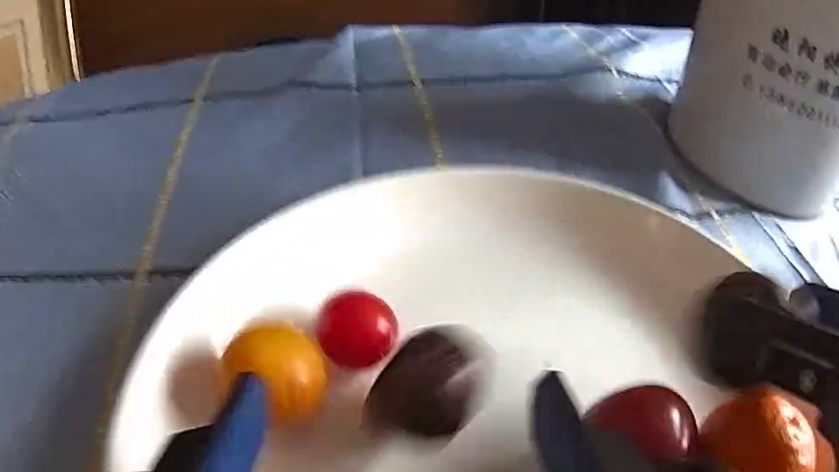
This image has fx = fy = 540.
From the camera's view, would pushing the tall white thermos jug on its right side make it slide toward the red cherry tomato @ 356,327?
Yes.

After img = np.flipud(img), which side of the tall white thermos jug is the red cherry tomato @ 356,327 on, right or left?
Left.

